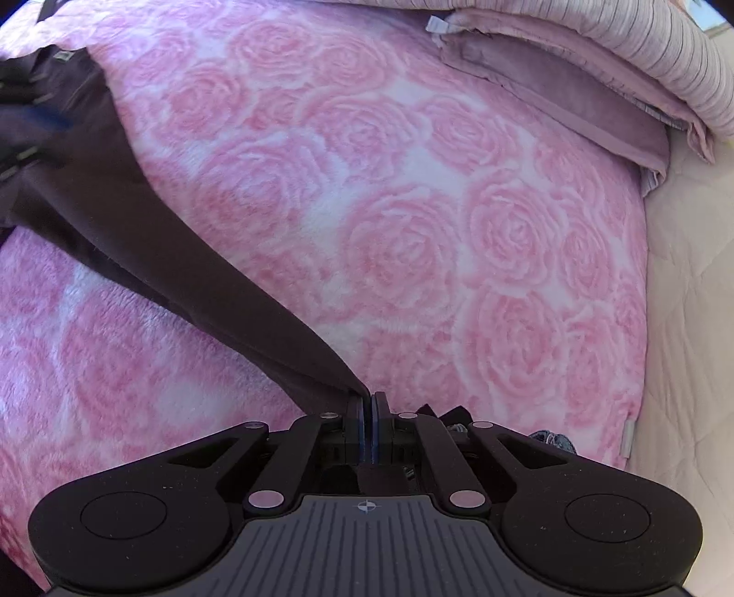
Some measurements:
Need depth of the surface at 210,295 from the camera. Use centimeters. About 19.7 cm
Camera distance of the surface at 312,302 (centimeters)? About 28.7 cm
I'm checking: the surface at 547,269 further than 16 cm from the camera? Yes
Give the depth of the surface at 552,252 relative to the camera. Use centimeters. About 34.3 cm
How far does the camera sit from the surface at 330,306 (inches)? About 11.4 in
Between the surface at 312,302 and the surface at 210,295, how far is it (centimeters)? About 10.5 cm
